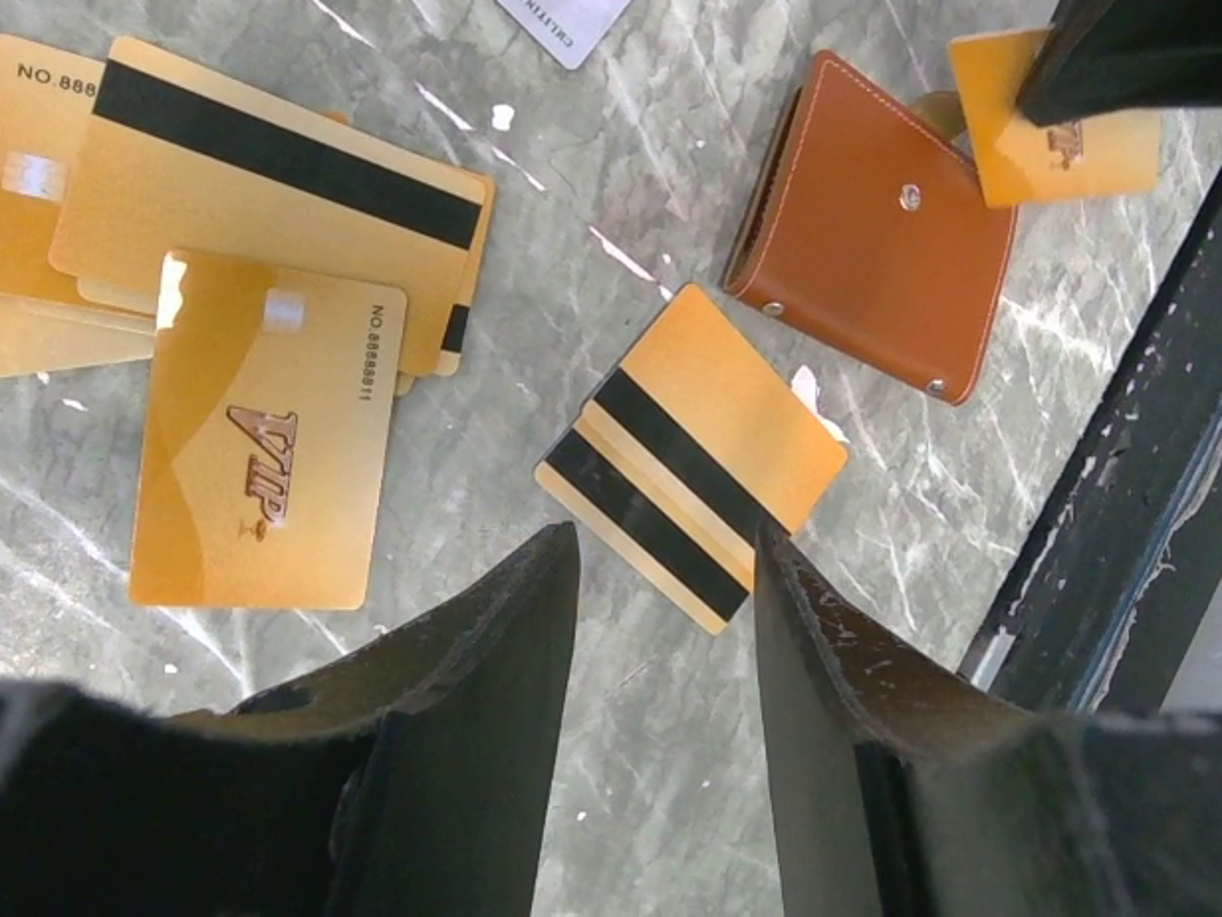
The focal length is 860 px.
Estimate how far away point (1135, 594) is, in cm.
38.0
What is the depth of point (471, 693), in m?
0.081
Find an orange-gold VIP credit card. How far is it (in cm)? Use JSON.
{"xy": [278, 336], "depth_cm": 20.7}
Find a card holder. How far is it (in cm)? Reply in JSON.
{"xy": [873, 243], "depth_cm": 27.6}
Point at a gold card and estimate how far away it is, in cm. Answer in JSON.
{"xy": [221, 171], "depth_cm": 19.8}
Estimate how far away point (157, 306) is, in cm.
19.5
